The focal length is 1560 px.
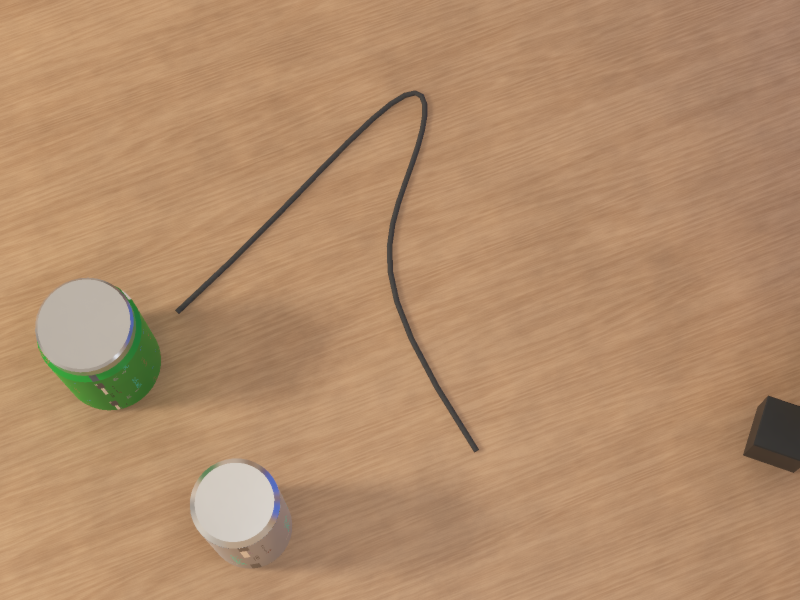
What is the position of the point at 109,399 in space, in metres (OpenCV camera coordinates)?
(-0.231, 0.079, 1.236)

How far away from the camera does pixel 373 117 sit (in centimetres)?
134.5

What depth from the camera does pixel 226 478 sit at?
1135mm

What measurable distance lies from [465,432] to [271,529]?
0.679ft

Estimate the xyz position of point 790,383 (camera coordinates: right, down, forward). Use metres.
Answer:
(0.320, 0.068, 1.277)

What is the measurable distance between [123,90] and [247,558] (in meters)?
0.439

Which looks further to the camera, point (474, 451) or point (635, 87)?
point (635, 87)

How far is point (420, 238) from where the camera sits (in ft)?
4.321

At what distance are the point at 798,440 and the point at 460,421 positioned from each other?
26.7cm

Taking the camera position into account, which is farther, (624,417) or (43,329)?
(624,417)

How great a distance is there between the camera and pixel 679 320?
1294mm

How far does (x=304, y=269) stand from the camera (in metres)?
1.310

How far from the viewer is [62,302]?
1.177m

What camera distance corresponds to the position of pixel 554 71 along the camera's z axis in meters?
1.361

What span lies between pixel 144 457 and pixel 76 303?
0.157m

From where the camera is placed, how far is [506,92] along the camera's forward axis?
135.6 centimetres

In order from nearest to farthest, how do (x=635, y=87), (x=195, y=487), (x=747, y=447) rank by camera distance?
(x=195, y=487) < (x=747, y=447) < (x=635, y=87)
